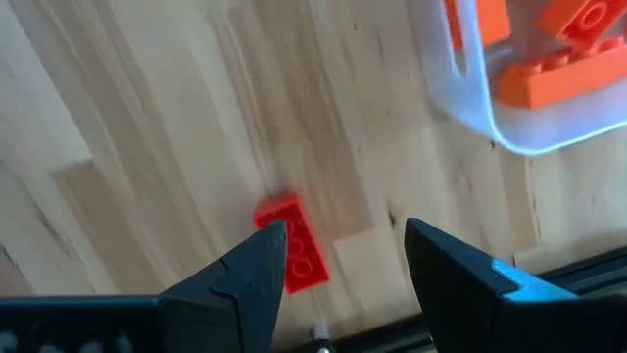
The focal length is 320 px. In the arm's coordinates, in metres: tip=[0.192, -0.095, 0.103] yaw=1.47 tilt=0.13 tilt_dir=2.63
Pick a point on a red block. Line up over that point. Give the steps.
Red block: pixel (306, 271)
Going straight down, the gripper lands at: (326, 164)
Gap right in the picture ≈ -0.014 m
Gap up in the picture ≈ -0.070 m
Picture right, in the arm's axes = (cos(yaw), sin(yaw)) = (cos(1.47), sin(1.47)) = (0.101, 0.995)
Picture up, in the arm's axes = (-sin(yaw), cos(yaw)) = (-0.995, 0.101)
Move = gap right * picture right + gap up * picture up = -0.014 * (0.101, 0.995) + (-0.070) * (-0.995, 0.101) = (0.068, -0.021) m
New position = tip + move = (0.192, -0.095) + (0.068, -0.021) = (0.260, -0.116) m
Distance to move = sqrt(0.068^2 + (-0.021)^2) = 0.071 m
Already lined up (within 0.02 m)? 0.071 >= 0.02, so no
